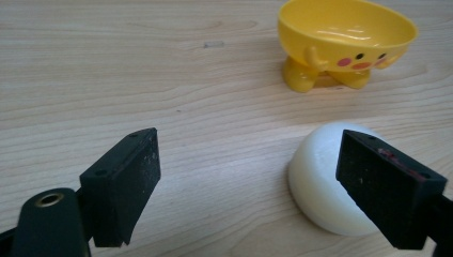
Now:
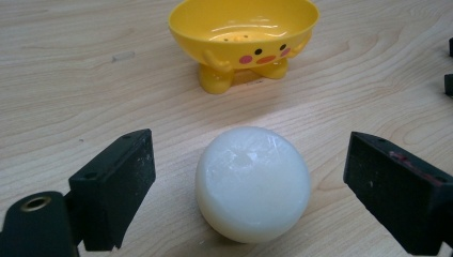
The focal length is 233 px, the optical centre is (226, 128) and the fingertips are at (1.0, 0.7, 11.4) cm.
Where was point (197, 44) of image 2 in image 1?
[304, 39]
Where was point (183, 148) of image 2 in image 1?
[270, 135]
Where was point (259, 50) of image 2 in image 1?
[360, 55]
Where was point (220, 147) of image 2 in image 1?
[326, 136]
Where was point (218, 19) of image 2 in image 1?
[323, 22]
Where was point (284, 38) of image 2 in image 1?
[383, 47]
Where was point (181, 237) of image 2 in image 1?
[271, 215]
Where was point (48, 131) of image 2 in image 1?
[150, 97]
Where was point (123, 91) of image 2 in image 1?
[214, 75]
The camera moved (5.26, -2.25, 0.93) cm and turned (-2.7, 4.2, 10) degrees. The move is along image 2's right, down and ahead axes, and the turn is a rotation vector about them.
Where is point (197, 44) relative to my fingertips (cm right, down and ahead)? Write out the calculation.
Match in image 1: (304, 39)
Lens distortion: small
With the camera's turn undone = (304, 39) rotated by (2.7, -4.2, -10) degrees = (269, 17)
Parallax in x = 269 - 197 = 72 px
Pixels from centre = 269 - 226 = 43 px
Depth = (focal length · move right - pixels from centre · move ahead) / parallax = (233 · 5.26 - 43 · 0.93) / 72 = (1225.58 - 39.99) / 72 = 1185.59 / 72 = 16.5 cm
Right of the camera = (x - centre x) · depth / focal length = (197 - 226) · 16.5 / 233 = -2.1 cm
Down from the camera = (y - centre y) · depth / focal length = (44 - 128) · 16.5 / 233 = -5.9 cm
Offset = (right, down, depth) - fingertips = (-2.1, -5.9, 16.5) - (1.0, 0.7, 11.4) = (-3.1, -6.6, 5.1) cm
Would closing now pinch that exact spot? no
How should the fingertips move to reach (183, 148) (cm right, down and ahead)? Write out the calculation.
Match in image 1: (270, 135)
Lens distortion: small
With the camera's turn undone = (270, 135) rotated by (2.7, -4.2, -10) degrees = (252, 118)
Parallax in x = 252 - 183 = 69 px
Pixels from centre = 252 - 226 = 26 px
Depth = (focal length · move right - pixels from centre · move ahead) / parallax = (233 · 5.26 - 26 · 0.93) / 69 = (1225.58 - 24.18) / 69 = 1201.4 / 69 = 17.4 cm
Right of the camera = (x - centre x) · depth / focal length = (183 - 226) · 17.4 / 233 = -3.2 cm
Down from the camera = (y - centre y) · depth / focal length = (148 - 128) · 17.4 / 233 = 1.5 cm
Offset = (right, down, depth) - fingertips = (-3.2, 1.5, 17.4) - (1.0, 0.7, 11.4) = (-4.2, 0.8, 6.0) cm
Would closing now pinch that exact spot? no
